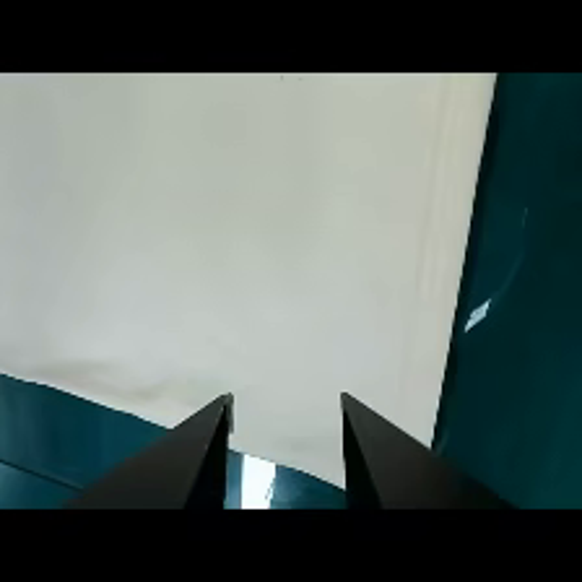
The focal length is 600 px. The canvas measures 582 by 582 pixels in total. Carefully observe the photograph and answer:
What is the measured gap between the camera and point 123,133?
317 millimetres

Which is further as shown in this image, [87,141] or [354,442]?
[87,141]

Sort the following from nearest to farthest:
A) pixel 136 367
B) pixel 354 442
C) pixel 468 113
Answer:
pixel 354 442 → pixel 468 113 → pixel 136 367

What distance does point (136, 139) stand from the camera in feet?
1.03

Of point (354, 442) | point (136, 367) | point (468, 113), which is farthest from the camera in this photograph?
point (136, 367)

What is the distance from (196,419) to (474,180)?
0.594 ft

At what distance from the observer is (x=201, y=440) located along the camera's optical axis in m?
0.13

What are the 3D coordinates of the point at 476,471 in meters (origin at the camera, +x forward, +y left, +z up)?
(0.325, -0.122, -0.081)

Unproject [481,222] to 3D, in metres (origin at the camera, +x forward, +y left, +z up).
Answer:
(0.270, -0.104, 0.046)

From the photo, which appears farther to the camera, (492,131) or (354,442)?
(492,131)

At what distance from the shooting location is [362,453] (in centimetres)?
13.3

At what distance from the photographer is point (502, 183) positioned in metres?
0.26

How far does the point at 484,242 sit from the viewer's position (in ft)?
0.90

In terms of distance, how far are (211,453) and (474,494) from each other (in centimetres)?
5.9

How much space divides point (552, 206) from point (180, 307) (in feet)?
0.67

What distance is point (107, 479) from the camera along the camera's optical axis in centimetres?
11.6

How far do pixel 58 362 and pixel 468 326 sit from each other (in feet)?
0.89

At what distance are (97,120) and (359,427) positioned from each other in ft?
0.81

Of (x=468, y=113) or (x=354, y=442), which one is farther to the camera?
(x=468, y=113)

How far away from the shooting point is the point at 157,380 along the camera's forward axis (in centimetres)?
38.7

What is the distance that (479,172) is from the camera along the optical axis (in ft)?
0.86

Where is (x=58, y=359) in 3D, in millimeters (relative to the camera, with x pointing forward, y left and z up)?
(412, 134, -25)
